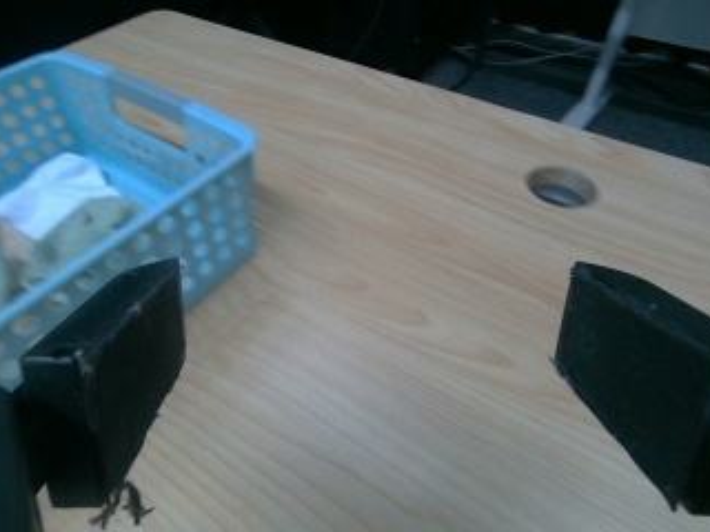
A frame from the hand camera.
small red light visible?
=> no
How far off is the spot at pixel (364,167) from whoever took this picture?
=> 381mm, roughly.
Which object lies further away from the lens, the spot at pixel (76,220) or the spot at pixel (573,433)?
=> The spot at pixel (76,220) is the more distant one.
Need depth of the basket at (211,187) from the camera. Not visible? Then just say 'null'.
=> Roughly 245mm from the viewpoint.
